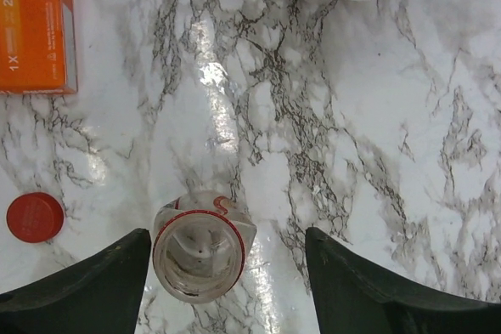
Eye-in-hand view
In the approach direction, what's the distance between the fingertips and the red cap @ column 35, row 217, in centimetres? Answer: 7.2 centimetres.
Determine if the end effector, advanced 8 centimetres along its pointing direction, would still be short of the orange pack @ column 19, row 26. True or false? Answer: True.
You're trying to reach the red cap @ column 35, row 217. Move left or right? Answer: Left.
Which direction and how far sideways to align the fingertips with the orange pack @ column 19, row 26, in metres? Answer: Left by 0.150 metres.
